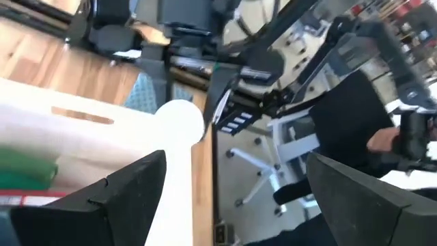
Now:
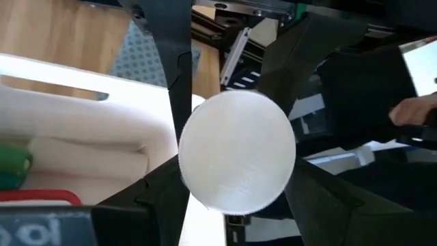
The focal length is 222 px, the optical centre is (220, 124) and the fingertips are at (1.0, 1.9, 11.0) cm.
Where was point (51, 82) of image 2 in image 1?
[80, 110]
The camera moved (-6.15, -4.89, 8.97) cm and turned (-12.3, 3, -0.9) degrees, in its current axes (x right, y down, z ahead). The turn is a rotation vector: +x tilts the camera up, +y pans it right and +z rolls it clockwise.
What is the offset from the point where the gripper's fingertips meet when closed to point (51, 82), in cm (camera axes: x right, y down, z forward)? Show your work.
Match in image 1: (80, 110)
Lens distortion: small
Corrected for the turn = (80, 110) rotated by (12.3, -3, 0.9) degrees = (58, 57)
Disparity in y = 57 − 82 = -25 px
Pixels from centre = 57 − 124 = -67 px
Depth = (focal length × move down − pixels from centre × move ahead) ÷ disparity = (222 × (-4.89) − (-67) × 8.97) ÷ (-25) = (-1085.58 − (-600.99)) ÷ (-25) = -484.59 ÷ (-25) = 19.4 cm
Right of the camera ≈ -14.9 cm
Down from the camera ≈ -3.8 cm
From the fingertips = (right, down, depth) − fingertips = (-14.9, -3.8, 19.4) − (1.0, 1.9, 11.0) = (-15.9, -5.7, 8.4) cm
Between the fingers? no
